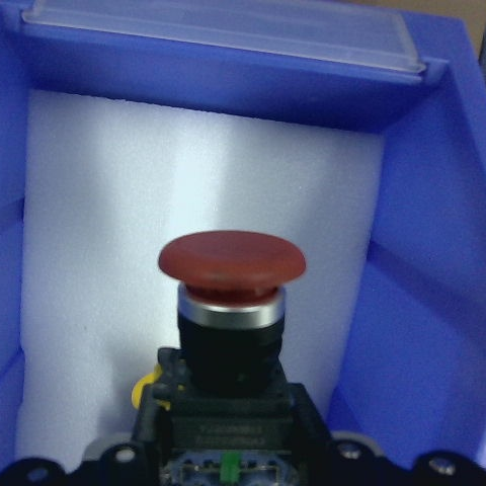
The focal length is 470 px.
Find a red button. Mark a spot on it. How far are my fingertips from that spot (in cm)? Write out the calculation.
Where the fingertips would meet: pixel (223, 412), depth ~ 16.0 cm
Red button: pixel (225, 267), depth ~ 12.8 cm
Forward = object depth - fingertip depth = 12.8 - 16.0 = -3.2 cm
Right of the fingertips ~ -0.2 cm
Down from the fingertips ~ -5.1 cm
Straight-line distance = sqrt(forward**2 + right**2 + down**2) = sqrt((-3.2)**2 + (-0.2)**2 + (-5.1)**2) = 6.0 cm
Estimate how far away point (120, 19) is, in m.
0.191
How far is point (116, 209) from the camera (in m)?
0.249
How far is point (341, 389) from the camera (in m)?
0.265
